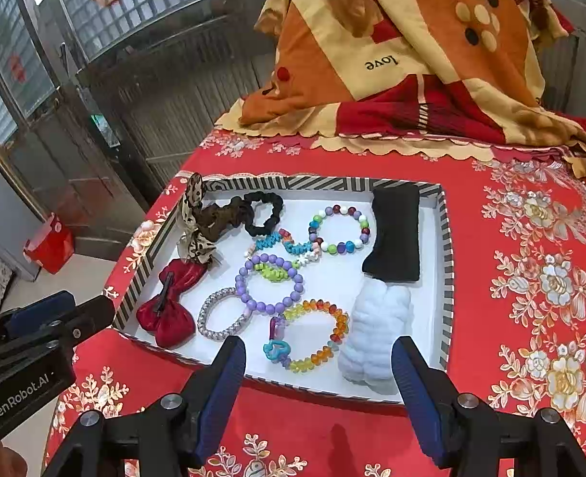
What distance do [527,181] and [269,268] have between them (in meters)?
0.367

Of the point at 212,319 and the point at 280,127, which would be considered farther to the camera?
the point at 280,127

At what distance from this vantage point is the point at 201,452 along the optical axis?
59 mm

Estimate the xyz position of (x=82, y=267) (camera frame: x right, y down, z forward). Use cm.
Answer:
(-153.8, 16.7, 175.2)

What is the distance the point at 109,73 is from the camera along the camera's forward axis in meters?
0.788

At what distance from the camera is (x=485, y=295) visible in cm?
23.9

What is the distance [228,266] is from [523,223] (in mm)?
355

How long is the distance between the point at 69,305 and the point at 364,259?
267 mm

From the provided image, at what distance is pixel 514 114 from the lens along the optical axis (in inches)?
13.62

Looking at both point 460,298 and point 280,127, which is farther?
point 280,127

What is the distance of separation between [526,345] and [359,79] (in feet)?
1.539

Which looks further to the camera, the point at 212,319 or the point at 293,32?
the point at 293,32

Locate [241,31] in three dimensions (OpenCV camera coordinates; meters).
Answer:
(-0.139, -0.530, 0.617)

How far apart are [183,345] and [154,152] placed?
101.5 cm

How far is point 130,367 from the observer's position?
0.910ft

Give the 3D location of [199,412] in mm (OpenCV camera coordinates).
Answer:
(-27, 47, 70)

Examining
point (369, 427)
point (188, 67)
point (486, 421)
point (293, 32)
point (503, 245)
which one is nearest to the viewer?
point (486, 421)

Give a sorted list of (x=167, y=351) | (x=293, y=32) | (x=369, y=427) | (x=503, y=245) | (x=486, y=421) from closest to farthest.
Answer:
(x=486, y=421), (x=369, y=427), (x=167, y=351), (x=503, y=245), (x=293, y=32)

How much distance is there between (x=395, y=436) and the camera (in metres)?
0.184

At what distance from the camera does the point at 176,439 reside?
6.0 cm

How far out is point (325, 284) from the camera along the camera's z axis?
286mm

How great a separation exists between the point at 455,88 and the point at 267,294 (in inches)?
16.90

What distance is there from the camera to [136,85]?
0.819 m
